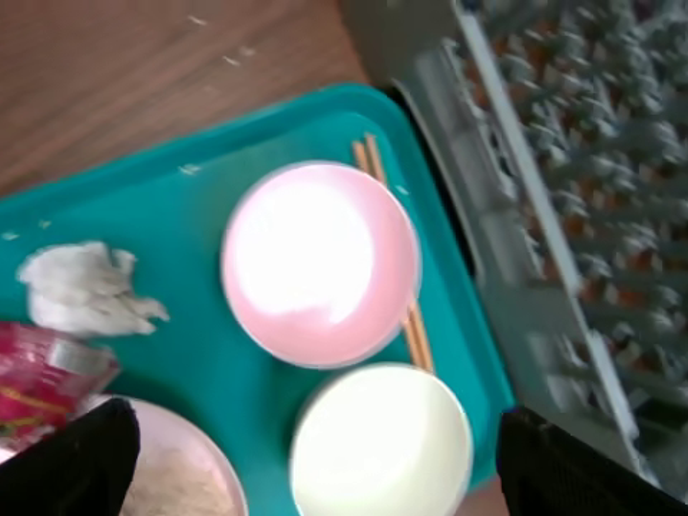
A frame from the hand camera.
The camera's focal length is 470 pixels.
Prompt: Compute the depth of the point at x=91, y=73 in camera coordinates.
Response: 28.0cm

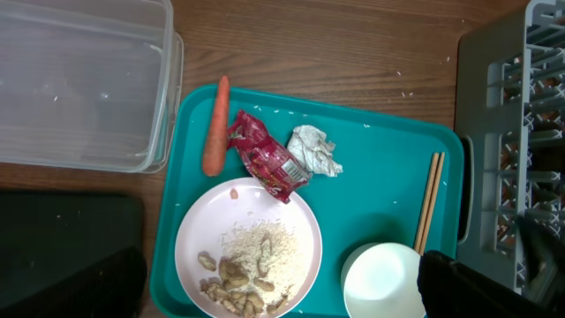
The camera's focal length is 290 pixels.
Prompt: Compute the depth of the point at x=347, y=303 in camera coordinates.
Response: 35.4cm

